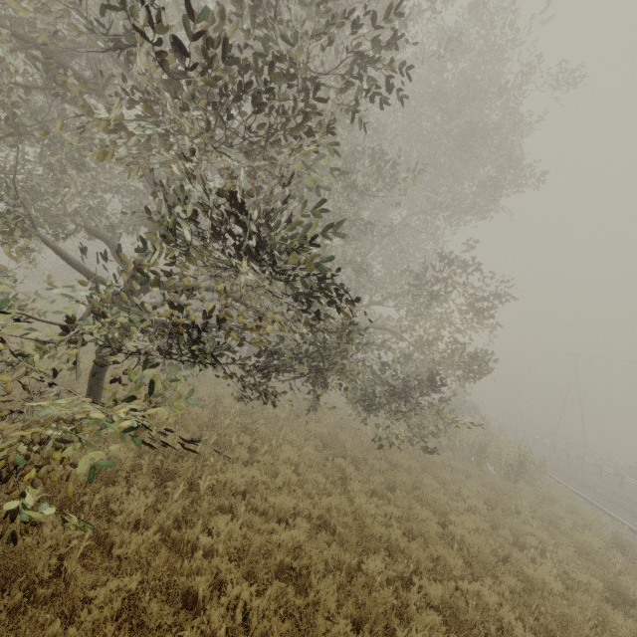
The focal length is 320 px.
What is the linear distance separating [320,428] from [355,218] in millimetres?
8383

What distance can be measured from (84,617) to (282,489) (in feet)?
15.2

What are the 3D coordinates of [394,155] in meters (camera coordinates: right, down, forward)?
(3.37, -7.21, 14.12)

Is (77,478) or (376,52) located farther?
(77,478)

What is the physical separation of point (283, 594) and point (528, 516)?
976 centimetres

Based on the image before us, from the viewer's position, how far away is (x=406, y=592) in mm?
5820

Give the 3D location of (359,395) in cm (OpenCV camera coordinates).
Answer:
(151, 281, 1161)

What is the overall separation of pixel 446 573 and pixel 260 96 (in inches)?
324

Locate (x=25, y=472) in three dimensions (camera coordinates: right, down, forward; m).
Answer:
(-2.41, 1.26, 2.62)

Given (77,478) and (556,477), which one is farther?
(556,477)

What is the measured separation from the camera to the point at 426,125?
12219mm

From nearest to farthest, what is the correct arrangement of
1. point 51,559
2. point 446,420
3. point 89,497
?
point 51,559, point 89,497, point 446,420

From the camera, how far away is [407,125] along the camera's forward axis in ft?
44.8

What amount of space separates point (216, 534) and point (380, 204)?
1396cm

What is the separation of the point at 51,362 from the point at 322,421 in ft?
34.7

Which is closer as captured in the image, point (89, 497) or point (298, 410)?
point (89, 497)

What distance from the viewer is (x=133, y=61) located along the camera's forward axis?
11.0 feet

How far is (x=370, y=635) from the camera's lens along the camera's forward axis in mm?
4559

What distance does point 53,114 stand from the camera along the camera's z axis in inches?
334

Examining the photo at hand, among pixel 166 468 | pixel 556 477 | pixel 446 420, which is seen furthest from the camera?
pixel 556 477

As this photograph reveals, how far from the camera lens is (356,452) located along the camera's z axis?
10.8 m

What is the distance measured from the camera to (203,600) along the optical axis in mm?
4262

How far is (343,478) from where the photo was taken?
31.9 ft
